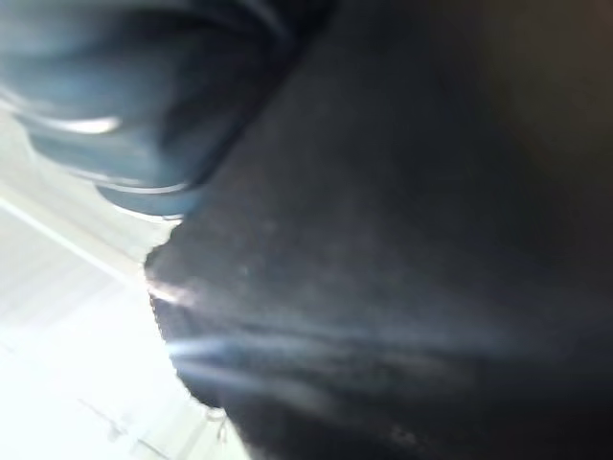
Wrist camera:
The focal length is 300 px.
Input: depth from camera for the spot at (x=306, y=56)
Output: 6 cm
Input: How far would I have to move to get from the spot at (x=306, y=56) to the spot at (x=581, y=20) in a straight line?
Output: 5 cm
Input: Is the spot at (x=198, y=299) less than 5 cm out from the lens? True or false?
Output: false
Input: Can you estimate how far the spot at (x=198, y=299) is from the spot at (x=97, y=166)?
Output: 4 cm
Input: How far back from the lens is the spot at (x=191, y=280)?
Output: 7 cm
